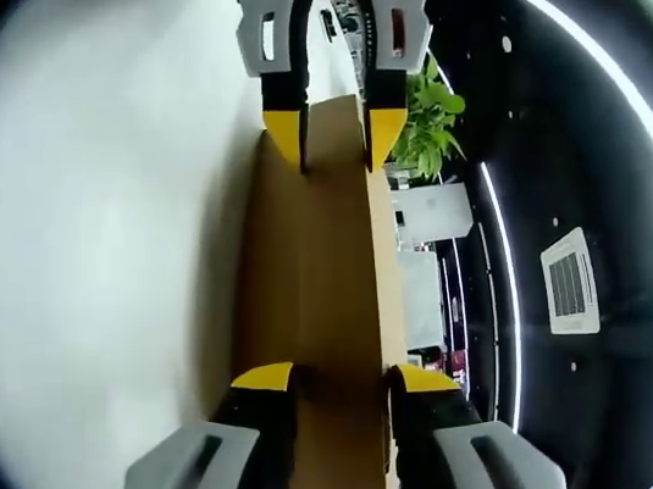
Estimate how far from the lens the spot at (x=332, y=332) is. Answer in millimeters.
I'd say 112mm.
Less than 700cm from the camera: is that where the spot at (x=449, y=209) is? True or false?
true
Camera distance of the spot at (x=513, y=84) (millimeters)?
That's 2151mm.
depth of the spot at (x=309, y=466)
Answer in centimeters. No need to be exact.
The spot at (x=309, y=466) sits about 9cm away.
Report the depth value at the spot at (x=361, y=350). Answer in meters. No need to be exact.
That's 0.10m.
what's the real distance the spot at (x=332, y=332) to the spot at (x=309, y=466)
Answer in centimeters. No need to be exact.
Just about 7cm.
